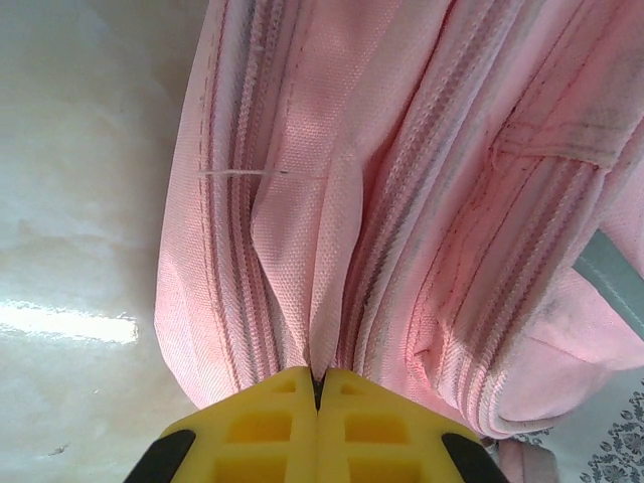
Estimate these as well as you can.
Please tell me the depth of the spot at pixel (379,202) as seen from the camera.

0.10 metres

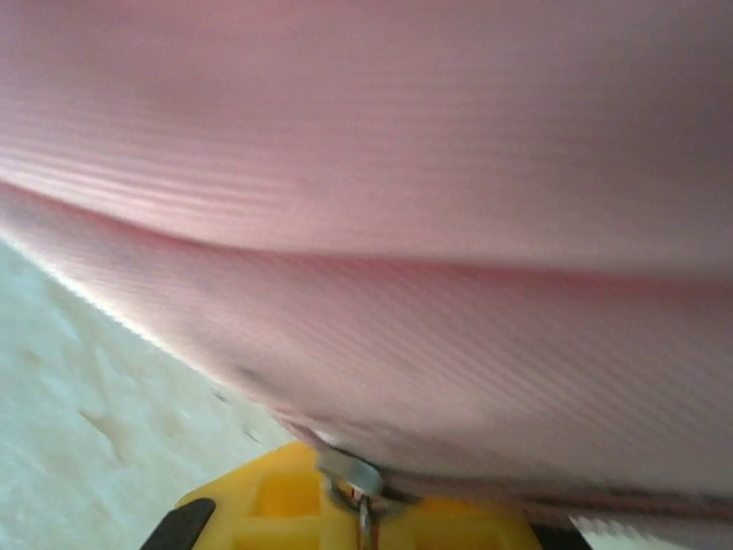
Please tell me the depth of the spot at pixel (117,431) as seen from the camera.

0.16 metres

